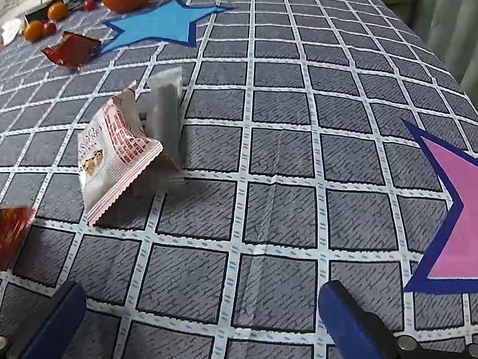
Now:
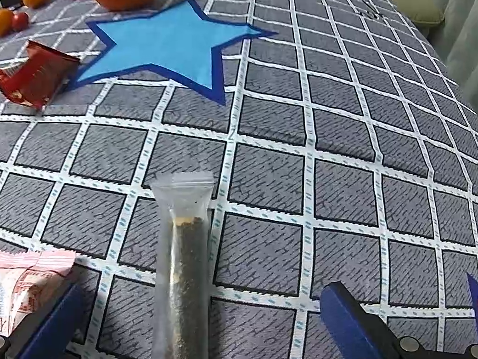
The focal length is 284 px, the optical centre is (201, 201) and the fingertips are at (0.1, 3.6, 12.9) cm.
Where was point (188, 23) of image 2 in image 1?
[174, 12]
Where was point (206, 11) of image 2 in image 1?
[187, 3]
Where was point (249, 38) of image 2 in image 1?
[215, 13]
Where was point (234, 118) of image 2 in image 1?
[200, 51]
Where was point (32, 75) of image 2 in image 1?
[70, 49]
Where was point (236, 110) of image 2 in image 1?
[202, 47]
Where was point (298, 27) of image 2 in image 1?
[255, 2]
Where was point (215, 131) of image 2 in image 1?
[189, 58]
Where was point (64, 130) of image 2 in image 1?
[93, 76]
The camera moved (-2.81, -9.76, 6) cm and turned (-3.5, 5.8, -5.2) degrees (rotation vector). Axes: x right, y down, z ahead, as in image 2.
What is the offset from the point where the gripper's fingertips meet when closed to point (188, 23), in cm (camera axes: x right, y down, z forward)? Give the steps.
Match in image 1: (174, 12)
Lens distortion: too large to triangulate
Estimated depth ≈ 21.1 cm
Right of the camera ≈ -1.2 cm
Down from the camera ≈ -15.4 cm
From the fingertips = (right, down, depth) - fingertips = (-1.2, -15.4, 21.1) - (0.1, 3.6, 12.9) = (-1.3, -19.0, 8.2) cm
Between the fingers? no
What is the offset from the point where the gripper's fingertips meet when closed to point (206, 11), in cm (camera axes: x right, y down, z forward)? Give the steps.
Match in image 1: (187, 3)
Lens distortion: too large to triangulate
Estimated depth ≈ 22.4 cm
Right of the camera ≈ 0.4 cm
Down from the camera ≈ -18.0 cm
From the fingertips = (right, down, depth) - fingertips = (0.4, -18.0, 22.4) - (0.1, 3.6, 12.9) = (0.3, -21.6, 9.5) cm
Between the fingers? no
